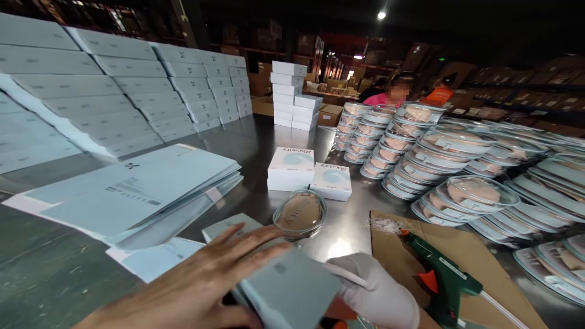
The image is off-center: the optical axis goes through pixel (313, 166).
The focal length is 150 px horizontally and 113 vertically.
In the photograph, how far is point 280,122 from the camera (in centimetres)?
109.2

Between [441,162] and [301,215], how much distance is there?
1.482 ft

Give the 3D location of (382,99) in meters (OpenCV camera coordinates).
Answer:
(0.574, -0.739, 1.214)

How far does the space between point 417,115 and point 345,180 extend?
0.334 m

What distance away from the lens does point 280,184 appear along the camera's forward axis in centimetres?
46.8

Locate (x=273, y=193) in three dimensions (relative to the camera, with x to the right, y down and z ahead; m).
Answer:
(-0.142, 0.129, 0.512)

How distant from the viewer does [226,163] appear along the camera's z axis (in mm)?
440

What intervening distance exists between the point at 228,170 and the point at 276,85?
2.602 feet

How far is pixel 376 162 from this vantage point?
594 mm

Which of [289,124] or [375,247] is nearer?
[375,247]

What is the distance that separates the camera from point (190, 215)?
1.239 feet

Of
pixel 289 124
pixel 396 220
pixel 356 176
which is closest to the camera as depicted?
pixel 396 220

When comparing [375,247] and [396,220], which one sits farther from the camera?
[396,220]

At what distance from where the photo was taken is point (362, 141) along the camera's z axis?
65.3 centimetres

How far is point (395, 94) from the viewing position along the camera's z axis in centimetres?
117.4

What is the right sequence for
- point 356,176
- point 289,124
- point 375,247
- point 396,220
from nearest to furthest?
1. point 375,247
2. point 396,220
3. point 356,176
4. point 289,124

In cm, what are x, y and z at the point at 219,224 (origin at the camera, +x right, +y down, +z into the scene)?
(-15.8, 13.1, 24.3)

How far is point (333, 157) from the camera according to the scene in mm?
910

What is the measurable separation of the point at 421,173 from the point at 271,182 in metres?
0.488

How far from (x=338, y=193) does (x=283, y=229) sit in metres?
0.214

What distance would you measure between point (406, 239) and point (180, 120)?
1.125 metres

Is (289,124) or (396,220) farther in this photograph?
(289,124)

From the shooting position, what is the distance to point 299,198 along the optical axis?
1.372ft
